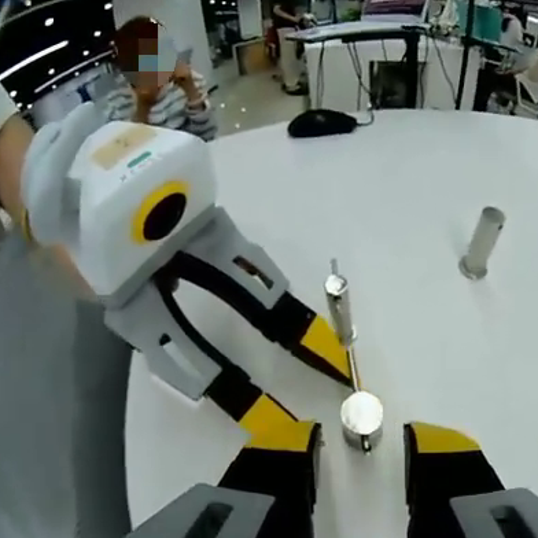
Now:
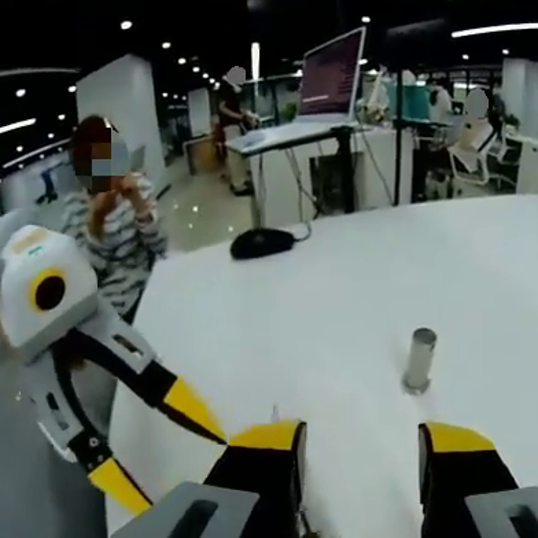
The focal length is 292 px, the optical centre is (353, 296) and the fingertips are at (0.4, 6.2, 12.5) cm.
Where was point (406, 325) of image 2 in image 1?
[467, 214]
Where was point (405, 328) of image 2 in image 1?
[467, 215]
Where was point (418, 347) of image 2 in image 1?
[485, 226]
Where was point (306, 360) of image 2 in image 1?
[364, 230]
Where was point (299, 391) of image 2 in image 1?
[355, 259]
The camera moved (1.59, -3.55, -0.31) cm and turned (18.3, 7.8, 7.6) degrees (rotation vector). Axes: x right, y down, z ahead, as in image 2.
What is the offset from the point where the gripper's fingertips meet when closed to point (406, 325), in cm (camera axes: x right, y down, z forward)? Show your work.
In image 1: (467, 214)
Lens distortion: too large to triangulate
Estimated depth ≈ 32.0 cm
Right of the camera ≈ 6.0 cm
Down from the camera ≈ 3.3 cm
Offset = (right, down, depth) - fingertips = (6.0, 3.3, 32.0) - (0.4, 6.2, 12.5) = (5.6, -2.9, 19.5) cm
Between the fingers? no
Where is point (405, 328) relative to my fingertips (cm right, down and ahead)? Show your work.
In image 1: (467, 215)
Lens distortion: too large to triangulate
Estimated depth ≈ 31.6 cm
Right of the camera ≈ 5.8 cm
Down from the camera ≈ 3.5 cm
Offset = (right, down, depth) - fingertips = (5.8, 3.5, 31.6) - (0.4, 6.2, 12.5) = (5.4, -2.7, 19.1) cm
Between the fingers? no
